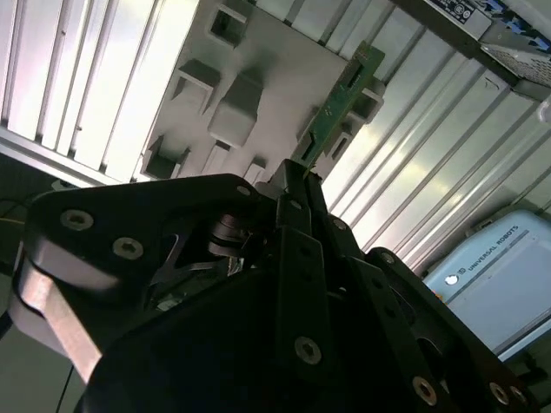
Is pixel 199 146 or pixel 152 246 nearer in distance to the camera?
pixel 152 246

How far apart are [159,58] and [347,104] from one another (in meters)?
0.276

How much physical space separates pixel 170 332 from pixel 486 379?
0.075 metres

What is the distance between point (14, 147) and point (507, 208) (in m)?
0.618

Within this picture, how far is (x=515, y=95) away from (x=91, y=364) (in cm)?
44.9

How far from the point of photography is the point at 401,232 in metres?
0.472

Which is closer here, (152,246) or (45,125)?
(152,246)

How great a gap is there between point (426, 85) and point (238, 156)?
22.1cm

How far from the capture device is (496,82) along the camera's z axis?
1.187 ft

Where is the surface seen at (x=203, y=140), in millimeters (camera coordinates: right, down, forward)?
(-83, -76, 397)

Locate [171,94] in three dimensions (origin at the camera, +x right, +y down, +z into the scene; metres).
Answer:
(-0.102, -0.111, 0.336)

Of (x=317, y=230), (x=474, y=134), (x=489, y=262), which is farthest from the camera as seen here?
(x=489, y=262)

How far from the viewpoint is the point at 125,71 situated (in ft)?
1.201

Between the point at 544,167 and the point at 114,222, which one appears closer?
the point at 114,222

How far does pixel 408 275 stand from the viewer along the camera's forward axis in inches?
4.62

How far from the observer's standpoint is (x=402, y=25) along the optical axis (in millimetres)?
336

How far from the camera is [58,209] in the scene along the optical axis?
0.073 metres

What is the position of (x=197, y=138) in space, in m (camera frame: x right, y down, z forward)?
(-0.090, -0.079, 0.396)

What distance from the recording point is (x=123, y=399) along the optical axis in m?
0.050

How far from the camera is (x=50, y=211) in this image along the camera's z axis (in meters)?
0.071

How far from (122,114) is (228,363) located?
0.393 meters

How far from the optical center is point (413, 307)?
106 millimetres

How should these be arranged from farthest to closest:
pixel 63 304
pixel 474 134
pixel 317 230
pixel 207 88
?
pixel 474 134
pixel 207 88
pixel 317 230
pixel 63 304
